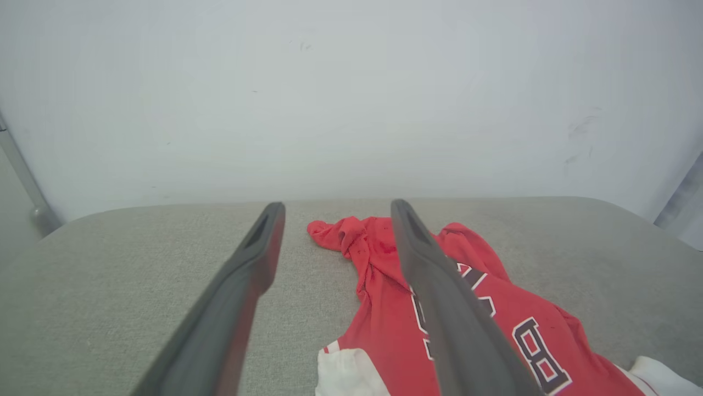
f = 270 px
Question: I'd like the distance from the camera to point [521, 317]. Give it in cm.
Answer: The camera sees point [521, 317] at a depth of 25.7 cm.

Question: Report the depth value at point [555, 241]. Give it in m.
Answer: The camera is separated from point [555, 241] by 0.412 m.

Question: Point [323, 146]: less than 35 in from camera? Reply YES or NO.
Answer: YES

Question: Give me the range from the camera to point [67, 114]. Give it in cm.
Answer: Point [67, 114] lies at roughly 54.6 cm from the camera.

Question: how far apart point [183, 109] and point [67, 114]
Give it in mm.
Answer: Measured in 3D, the distance from point [183, 109] to point [67, 114] is 247 mm.

